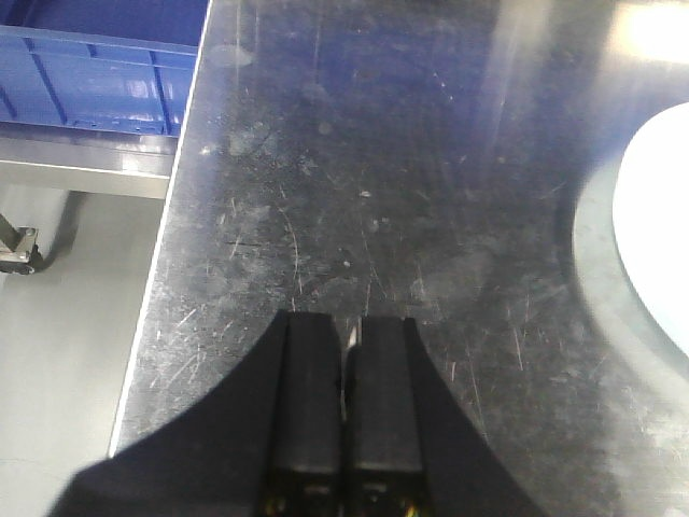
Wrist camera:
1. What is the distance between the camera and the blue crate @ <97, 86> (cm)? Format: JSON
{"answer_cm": 64.8}
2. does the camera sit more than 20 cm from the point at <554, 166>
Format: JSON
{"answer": true}
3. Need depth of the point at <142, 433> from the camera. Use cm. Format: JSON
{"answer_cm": 21.4}
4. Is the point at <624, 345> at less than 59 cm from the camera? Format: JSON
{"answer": true}
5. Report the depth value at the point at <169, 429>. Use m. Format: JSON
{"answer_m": 0.075}
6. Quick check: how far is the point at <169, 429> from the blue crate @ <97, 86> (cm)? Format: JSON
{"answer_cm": 66.0}
